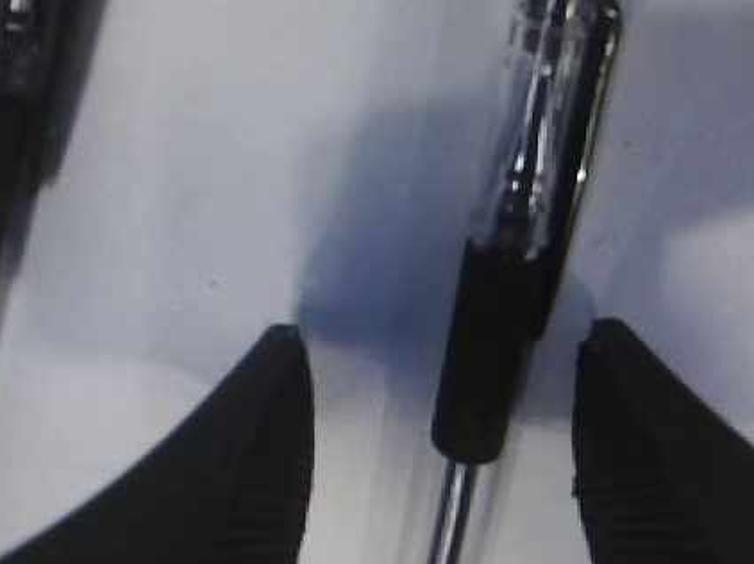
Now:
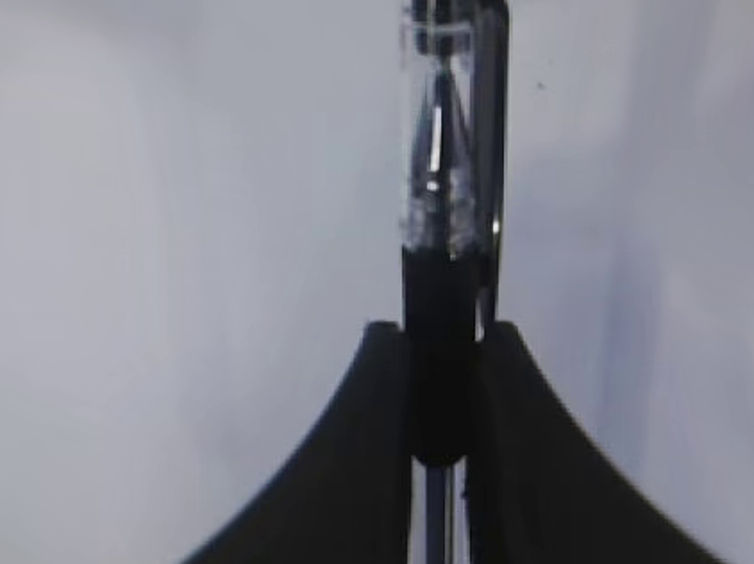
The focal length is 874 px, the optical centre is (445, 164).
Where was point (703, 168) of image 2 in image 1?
out of view
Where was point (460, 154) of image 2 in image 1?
moved
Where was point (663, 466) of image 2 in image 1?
out of view
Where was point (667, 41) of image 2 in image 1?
out of view
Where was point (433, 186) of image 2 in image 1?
moved
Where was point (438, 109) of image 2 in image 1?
moved
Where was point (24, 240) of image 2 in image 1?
out of view
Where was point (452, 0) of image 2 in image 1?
moved
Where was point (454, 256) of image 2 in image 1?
moved
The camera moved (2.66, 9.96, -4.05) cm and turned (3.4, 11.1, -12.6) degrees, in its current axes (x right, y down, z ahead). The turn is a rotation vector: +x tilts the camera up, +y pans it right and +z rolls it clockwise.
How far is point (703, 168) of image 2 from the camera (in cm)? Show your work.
In image 1: out of view, so can't triangulate
Depth by eye ≈ 18.7 cm
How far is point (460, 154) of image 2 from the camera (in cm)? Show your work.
In image 1: it moved, so can't triangulate
Depth by eye ≈ 11.1 cm
